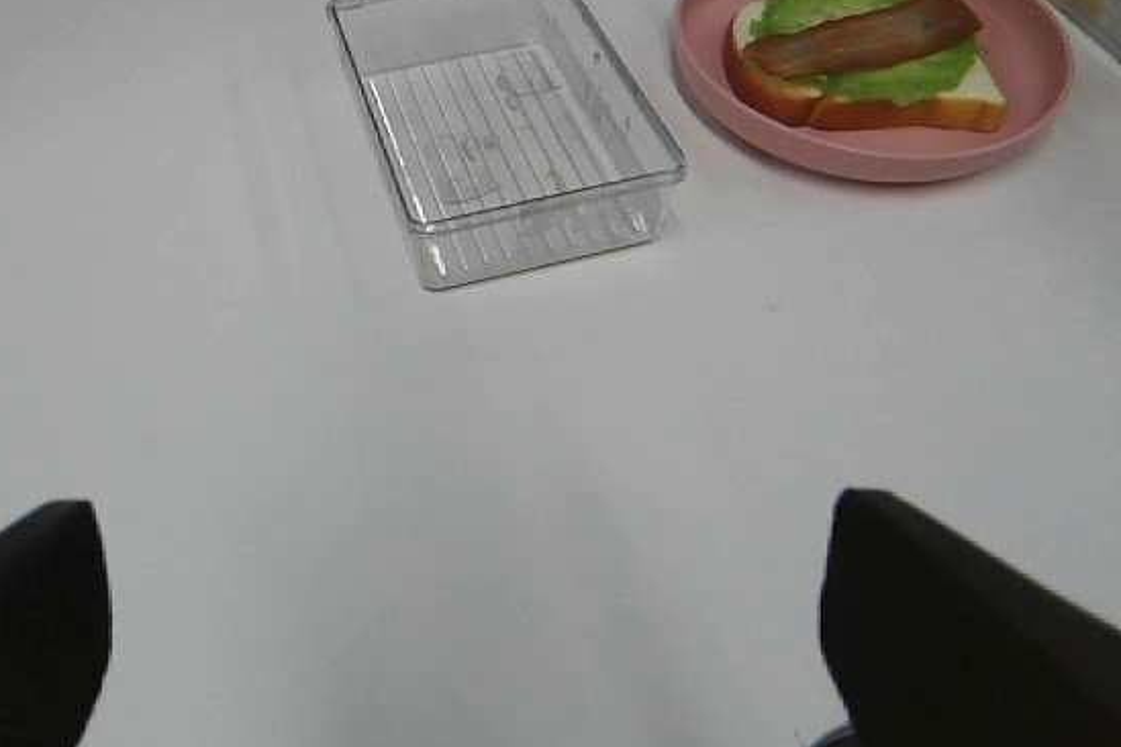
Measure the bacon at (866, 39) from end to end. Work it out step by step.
Real span: about 11.9 cm
Edge pixels: (764, 70), (969, 9)
Span in the image = sqrt((969 - 764)^2 + (70 - 9)^2) = 214 px
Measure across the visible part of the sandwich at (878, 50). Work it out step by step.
Real span: about 13.3 cm
Edge pixels: (725, 50), (981, 50)
Span in the image = 981 - 725 = 256 px
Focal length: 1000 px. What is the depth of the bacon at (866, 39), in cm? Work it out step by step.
Distance from the camera = focal length * real span / span in the image = 1000 * 11.9 / 214 = 55.6 cm
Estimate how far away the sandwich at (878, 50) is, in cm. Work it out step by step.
Distance from the camera = focal length * real span / span in the image = 1000 * 13.3 / 256 = 52.0 cm
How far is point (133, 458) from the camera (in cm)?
41.7
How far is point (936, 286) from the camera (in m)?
0.47
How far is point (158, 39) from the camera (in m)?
0.61
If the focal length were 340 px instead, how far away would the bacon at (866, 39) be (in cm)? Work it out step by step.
Distance from the camera = focal length * real span / span in the image = 340 * 11.9 / 214 = 18.9 cm
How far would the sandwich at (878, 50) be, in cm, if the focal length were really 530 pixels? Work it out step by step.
Distance from the camera = focal length * real span / span in the image = 530 * 13.3 / 256 = 27.5 cm
